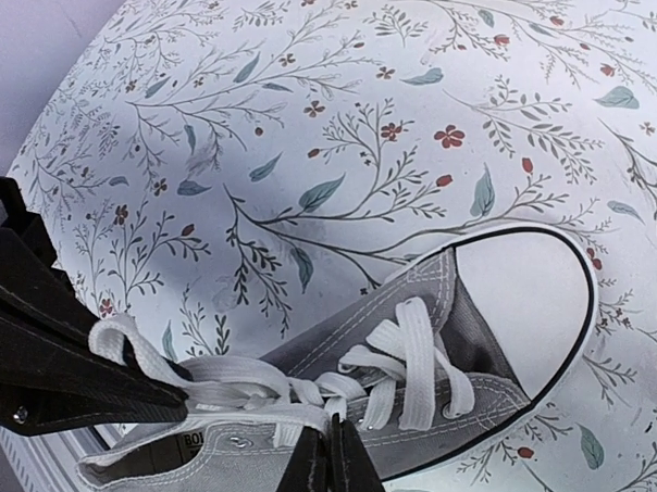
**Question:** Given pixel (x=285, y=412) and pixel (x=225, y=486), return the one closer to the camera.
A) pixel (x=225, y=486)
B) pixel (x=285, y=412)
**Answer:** B

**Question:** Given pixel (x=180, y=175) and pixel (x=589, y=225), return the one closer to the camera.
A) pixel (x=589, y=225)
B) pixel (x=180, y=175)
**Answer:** A

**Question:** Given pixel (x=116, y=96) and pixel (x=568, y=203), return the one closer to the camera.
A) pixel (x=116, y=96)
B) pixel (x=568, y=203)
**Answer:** B

